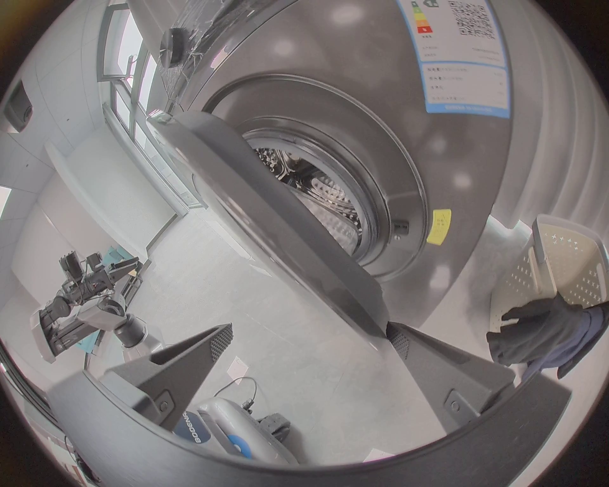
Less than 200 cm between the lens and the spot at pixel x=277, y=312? yes
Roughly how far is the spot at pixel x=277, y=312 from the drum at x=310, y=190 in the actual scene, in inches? 21.9 in
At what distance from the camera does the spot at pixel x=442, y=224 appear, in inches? 5.8 in
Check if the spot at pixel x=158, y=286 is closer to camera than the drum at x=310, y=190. no
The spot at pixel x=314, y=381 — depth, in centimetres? 47.6 cm
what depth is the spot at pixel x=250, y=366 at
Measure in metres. 0.591 m
